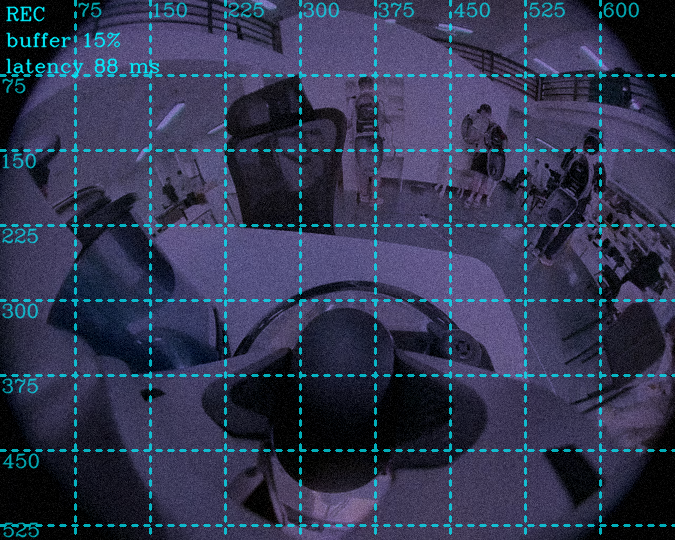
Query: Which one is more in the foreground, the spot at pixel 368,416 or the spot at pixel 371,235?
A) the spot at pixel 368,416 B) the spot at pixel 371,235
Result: A) the spot at pixel 368,416
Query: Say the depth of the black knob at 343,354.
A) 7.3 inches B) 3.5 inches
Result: B) 3.5 inches
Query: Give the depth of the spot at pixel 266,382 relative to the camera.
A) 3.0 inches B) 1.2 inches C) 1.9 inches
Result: A) 3.0 inches
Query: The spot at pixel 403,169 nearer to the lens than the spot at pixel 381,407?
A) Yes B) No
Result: B) No
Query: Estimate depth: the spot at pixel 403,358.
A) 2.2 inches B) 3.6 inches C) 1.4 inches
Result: B) 3.6 inches
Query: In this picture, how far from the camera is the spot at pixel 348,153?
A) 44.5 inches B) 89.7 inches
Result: B) 89.7 inches
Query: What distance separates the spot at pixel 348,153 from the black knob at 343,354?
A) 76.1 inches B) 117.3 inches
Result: B) 117.3 inches
